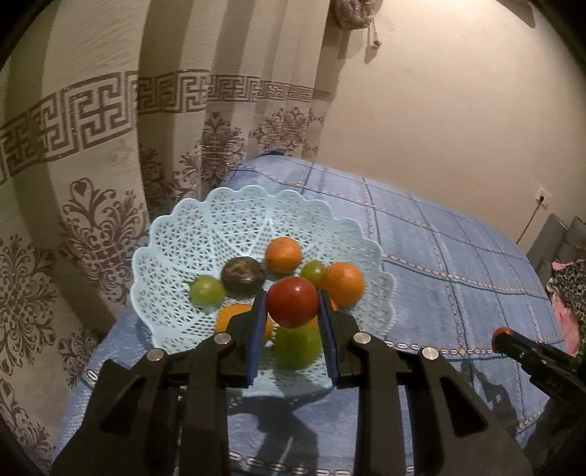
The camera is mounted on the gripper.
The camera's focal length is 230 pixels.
the spot at (321,425) depth from viewpoint	12.5 centimetres
foreground pick, the spot at (213,241) vs the spot at (155,337)	The spot at (155,337)
Distance (the spot at (367,279), the spot at (371,135))	101.5 centimetres
range to the spot at (367,279)	20.1 centimetres
lens-to-spot at (371,135) distance	98.3 centimetres
farthest of the spot at (277,409) and the spot at (458,236)	The spot at (458,236)
est. distance the spot at (213,241) to the spot at (277,409)	17.5 centimetres
